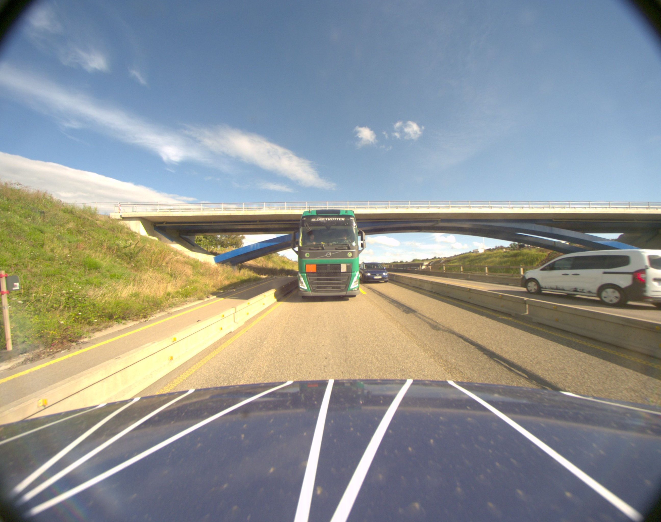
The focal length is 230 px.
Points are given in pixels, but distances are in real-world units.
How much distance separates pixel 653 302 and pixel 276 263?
48.5m

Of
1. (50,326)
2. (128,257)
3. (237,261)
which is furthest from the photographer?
(237,261)

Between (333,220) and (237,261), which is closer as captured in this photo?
(333,220)

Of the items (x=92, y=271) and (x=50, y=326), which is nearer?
(x=50, y=326)

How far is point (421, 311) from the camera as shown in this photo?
7.41 m

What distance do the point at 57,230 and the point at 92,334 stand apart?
430 inches

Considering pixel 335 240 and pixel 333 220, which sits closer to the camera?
pixel 333 220

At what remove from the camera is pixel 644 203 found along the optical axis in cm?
2857

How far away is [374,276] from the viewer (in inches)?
648

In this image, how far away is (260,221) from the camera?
97.6ft

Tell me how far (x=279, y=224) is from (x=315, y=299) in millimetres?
21370

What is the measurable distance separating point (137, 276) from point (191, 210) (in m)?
18.4

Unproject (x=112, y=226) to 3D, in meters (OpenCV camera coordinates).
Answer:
(-14.67, -2.49, 15.54)

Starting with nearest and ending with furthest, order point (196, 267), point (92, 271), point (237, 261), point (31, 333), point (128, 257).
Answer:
point (31, 333)
point (92, 271)
point (128, 257)
point (196, 267)
point (237, 261)

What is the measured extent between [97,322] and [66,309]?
0.81 m

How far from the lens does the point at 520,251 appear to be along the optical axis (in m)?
59.1

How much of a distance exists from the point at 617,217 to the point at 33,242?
5401 centimetres

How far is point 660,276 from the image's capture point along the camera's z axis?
242 inches

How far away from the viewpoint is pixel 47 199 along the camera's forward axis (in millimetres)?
13685

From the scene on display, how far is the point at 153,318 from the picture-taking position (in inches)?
276

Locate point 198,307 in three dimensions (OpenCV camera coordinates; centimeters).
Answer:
(-540, 178, 939)

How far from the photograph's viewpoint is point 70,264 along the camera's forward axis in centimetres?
989

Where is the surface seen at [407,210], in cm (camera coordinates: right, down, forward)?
(909, -639, 2773)
